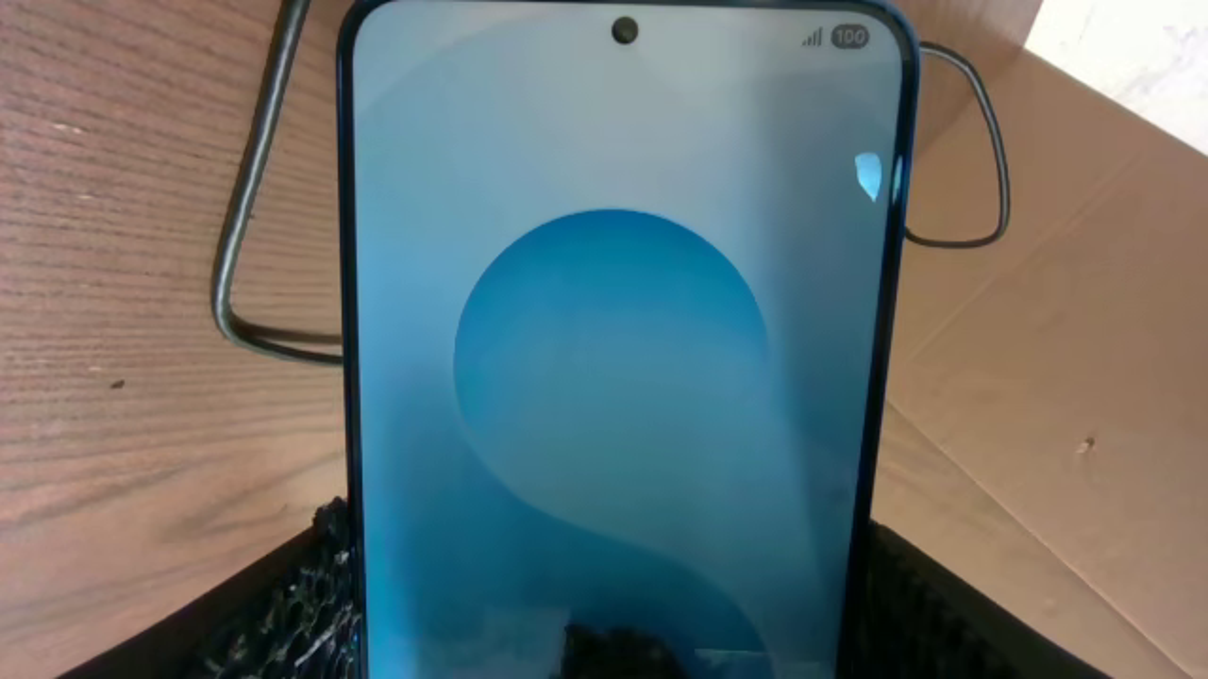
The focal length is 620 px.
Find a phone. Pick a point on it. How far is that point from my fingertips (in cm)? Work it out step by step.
Where the fingertips would meet: pixel (602, 556), depth ~ 9.5 cm
Phone: pixel (627, 163), depth ~ 8.2 cm
Ahead = object depth - fingertip depth = 8.2 - 9.5 = -1.3 cm
Right of the fingertips ~ 0.3 cm
Down from the fingertips ~ -5.7 cm
Total distance = sqrt(ahead**2 + right**2 + down**2) = sqrt((-1.3)**2 + 0.3**2 + (-5.7)**2) = 5.9 cm
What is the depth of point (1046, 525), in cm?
69.6
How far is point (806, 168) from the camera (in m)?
0.081
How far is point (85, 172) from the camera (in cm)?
13.0
